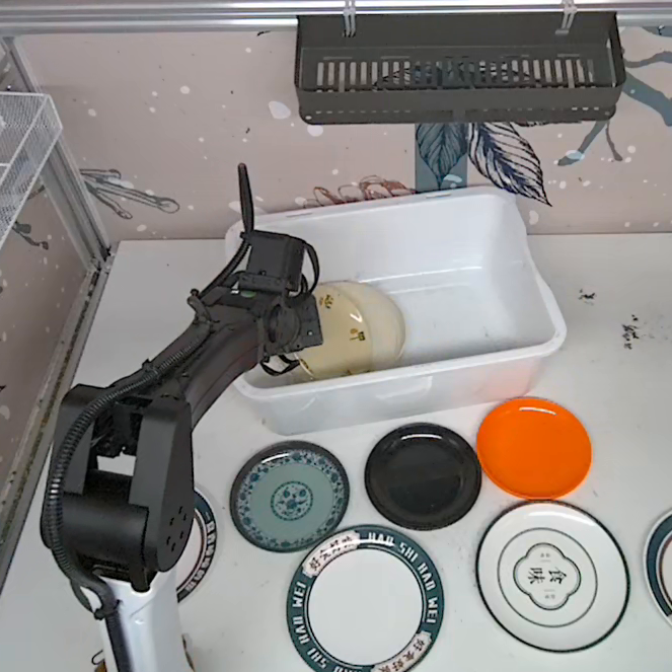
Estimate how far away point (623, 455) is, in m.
0.983
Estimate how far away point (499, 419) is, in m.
1.008
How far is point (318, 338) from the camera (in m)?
0.914
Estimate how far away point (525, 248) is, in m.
1.047
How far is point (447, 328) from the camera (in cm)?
112.7
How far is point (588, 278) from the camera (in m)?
1.218
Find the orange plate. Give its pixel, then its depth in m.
(531, 446), 0.978 m
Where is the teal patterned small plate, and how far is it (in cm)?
(310, 514), 92.8 cm
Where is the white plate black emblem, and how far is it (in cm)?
(551, 576), 87.5 cm
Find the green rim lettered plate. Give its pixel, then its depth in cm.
(366, 593), 86.0 cm
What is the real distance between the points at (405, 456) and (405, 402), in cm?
9.4
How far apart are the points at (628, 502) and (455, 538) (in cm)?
22.7
